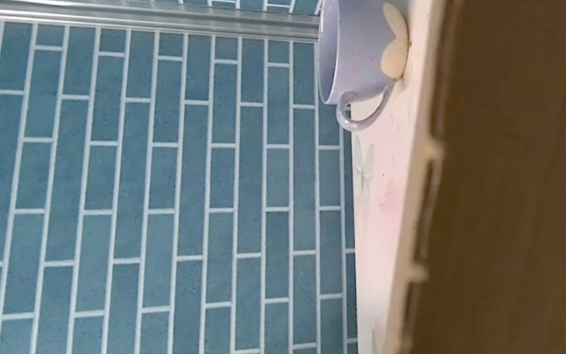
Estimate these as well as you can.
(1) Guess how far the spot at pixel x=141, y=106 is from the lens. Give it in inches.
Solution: approximately 30 inches
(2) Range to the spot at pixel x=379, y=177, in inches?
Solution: approximately 22 inches
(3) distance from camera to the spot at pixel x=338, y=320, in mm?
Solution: approximately 752 millimeters
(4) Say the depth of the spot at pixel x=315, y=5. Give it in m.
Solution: approximately 0.74 meters
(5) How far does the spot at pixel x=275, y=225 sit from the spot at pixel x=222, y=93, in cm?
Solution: approximately 21 centimeters
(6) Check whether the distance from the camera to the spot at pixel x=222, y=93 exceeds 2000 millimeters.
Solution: nope
